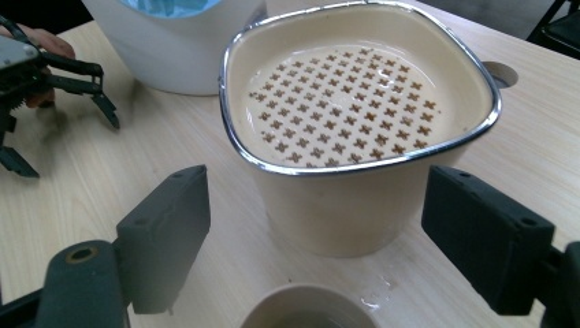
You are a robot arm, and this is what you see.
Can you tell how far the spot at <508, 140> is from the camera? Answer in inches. Roughly 11.2 in.
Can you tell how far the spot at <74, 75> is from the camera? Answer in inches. Roughly 16.1 in.
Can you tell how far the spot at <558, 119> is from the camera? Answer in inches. Roughly 11.6 in.
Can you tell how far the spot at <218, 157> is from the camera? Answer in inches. Roughly 12.1 in.
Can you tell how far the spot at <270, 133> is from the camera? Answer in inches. Roughly 7.2 in.
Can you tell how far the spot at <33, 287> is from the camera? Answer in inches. Roughly 9.6 in.
